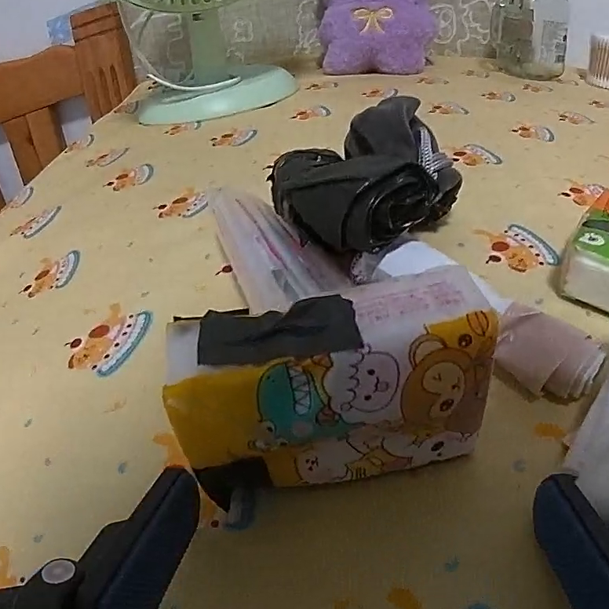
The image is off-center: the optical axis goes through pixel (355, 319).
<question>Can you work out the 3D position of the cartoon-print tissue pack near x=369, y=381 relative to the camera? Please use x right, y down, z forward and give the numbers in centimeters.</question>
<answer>(0.1, 0.7, 9.7)</answer>
